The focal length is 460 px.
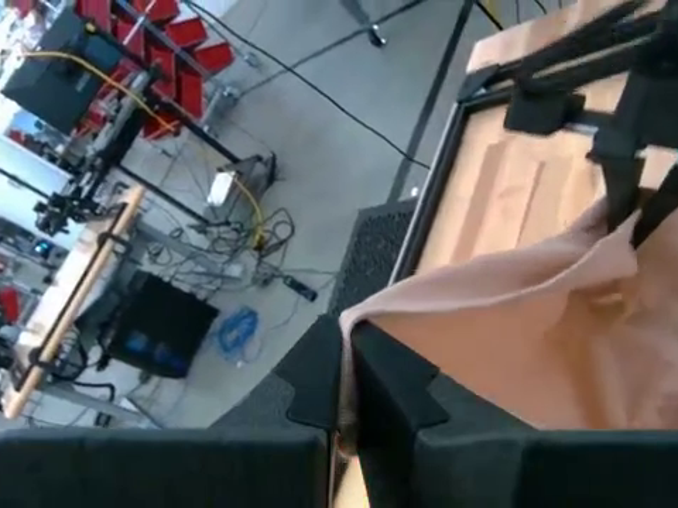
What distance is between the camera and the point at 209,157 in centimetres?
389.4

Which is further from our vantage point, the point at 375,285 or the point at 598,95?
the point at 375,285

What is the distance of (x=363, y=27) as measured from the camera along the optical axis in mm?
3191

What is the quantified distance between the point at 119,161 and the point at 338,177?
1.360 m

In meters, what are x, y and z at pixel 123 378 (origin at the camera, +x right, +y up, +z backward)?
(-1.540, -0.893, -3.122)

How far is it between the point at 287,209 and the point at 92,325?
4.373 ft

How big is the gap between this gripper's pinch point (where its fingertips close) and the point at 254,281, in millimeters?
2640

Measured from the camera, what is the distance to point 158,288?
2555mm

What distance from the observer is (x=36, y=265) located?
321.4 cm

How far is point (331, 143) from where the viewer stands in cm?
295.6

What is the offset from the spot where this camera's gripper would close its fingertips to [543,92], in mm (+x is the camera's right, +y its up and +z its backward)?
(134, 127, -205)

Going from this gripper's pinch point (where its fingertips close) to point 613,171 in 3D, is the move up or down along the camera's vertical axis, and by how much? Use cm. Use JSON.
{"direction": "up", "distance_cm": 7.3}

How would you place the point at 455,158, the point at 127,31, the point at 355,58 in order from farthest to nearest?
1. the point at 127,31
2. the point at 355,58
3. the point at 455,158

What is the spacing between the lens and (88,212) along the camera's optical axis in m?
2.572

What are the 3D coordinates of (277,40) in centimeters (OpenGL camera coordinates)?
(-62.1, 213.2, -452.5)

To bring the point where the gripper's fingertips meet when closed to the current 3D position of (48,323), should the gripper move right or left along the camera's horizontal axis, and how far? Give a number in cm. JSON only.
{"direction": "left", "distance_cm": 148.1}

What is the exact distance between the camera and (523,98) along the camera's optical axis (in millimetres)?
319

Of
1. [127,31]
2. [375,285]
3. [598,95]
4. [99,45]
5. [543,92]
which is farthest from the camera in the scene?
[127,31]

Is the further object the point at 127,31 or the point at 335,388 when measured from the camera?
the point at 127,31

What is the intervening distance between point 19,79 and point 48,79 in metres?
0.149

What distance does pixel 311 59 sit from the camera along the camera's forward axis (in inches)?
154.05

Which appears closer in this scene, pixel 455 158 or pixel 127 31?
pixel 455 158

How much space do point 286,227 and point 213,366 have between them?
0.915 metres

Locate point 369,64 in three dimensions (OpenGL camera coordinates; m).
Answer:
(0.198, 1.291, -3.144)

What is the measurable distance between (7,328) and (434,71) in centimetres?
289.9

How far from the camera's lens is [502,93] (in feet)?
2.439

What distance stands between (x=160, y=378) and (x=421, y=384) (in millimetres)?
3106
